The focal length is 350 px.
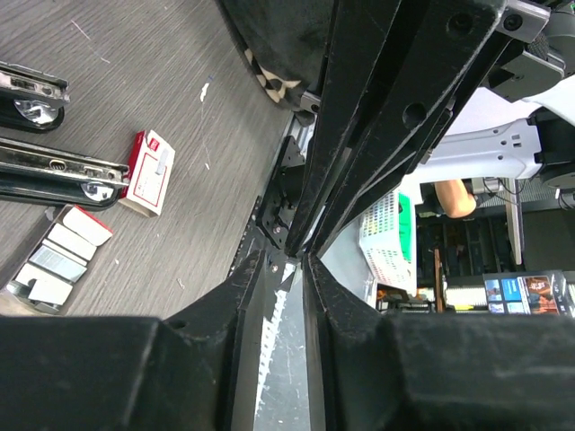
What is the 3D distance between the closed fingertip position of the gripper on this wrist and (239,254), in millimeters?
295

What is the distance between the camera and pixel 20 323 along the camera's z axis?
3.4 centimetres

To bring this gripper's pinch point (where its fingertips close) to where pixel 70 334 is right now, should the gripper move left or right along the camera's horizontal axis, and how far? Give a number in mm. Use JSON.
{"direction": "left", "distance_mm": 19}

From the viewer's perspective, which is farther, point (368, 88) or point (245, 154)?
point (245, 154)

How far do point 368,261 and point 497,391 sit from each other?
91.4cm

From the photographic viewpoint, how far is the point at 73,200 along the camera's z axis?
0.25m

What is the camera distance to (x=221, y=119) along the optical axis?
17.35 inches

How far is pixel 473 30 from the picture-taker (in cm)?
11.4

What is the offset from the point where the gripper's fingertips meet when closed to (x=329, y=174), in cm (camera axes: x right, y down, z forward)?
(2.0, -3.5, 0.0)

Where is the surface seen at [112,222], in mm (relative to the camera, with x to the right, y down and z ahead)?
(-143, 4, 286)

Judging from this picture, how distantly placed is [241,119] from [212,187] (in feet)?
0.41

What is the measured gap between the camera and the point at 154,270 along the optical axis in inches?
12.51

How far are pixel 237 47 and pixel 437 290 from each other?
2862 millimetres

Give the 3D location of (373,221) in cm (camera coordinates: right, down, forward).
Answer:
(21.1, 1.1, 87.1)

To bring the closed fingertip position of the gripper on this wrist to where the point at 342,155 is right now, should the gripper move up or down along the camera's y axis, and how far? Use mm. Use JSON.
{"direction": "up", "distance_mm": 43}

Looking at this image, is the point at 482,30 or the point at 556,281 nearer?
the point at 482,30

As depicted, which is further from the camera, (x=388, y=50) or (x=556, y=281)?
(x=556, y=281)

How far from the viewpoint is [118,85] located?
0.31 meters

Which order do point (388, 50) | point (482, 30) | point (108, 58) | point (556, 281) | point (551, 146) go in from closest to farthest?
point (482, 30), point (388, 50), point (108, 58), point (551, 146), point (556, 281)

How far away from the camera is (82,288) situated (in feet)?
0.84

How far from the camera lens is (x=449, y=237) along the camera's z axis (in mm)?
5043

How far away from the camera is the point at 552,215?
3729mm

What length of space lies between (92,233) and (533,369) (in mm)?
281

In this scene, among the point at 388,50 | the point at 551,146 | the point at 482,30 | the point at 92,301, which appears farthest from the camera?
the point at 551,146

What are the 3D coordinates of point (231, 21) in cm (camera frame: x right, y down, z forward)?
(-7.9, -27.3, 48.9)

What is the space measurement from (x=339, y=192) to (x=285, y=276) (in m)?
0.39

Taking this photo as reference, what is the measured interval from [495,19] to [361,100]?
5.1 cm
